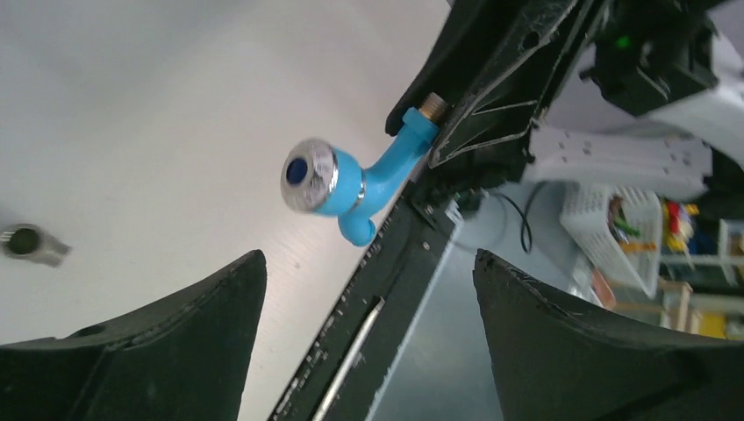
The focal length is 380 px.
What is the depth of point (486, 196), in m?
0.658
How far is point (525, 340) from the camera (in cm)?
9.9
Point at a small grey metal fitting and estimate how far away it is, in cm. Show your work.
Location: (29, 245)
Edges: (31, 261), (38, 228)
Apparent size = √((38 − 31)² + (261 − 228)²) = 34 px
Physical size ≈ 2.5 cm
Depth = focal length × physical size / apparent size = 380 × 2.5 / 34 = 27.9 cm
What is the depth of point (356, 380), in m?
0.471
